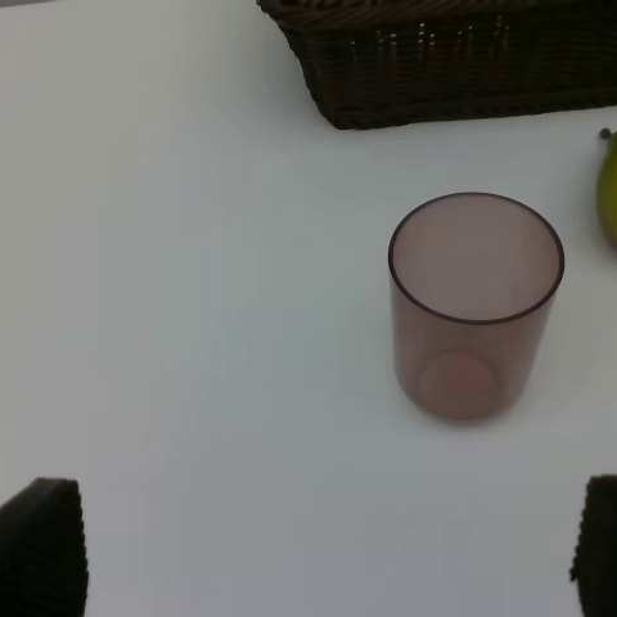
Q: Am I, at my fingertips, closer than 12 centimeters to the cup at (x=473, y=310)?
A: No
